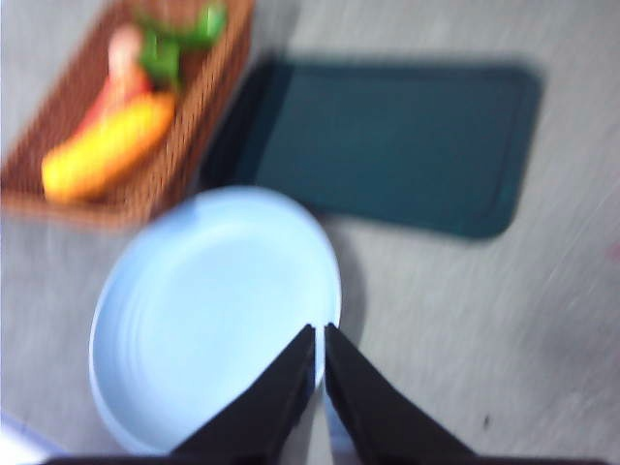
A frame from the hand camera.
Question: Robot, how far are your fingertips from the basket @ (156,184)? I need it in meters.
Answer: The fingertips are 0.255 meters from the basket @ (156,184).

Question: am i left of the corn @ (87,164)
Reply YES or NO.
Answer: NO

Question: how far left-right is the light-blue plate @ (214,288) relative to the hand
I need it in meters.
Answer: My estimate is 0.083 meters to the left.

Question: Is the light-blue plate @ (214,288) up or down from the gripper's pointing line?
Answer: For pointing at the light-blue plate @ (214,288), the required vertical shift in the gripper's frame is down.

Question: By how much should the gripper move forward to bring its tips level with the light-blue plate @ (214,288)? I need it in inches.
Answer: Approximately 8.1 inches.

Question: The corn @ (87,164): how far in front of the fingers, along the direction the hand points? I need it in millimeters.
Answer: Around 285 millimeters forward.

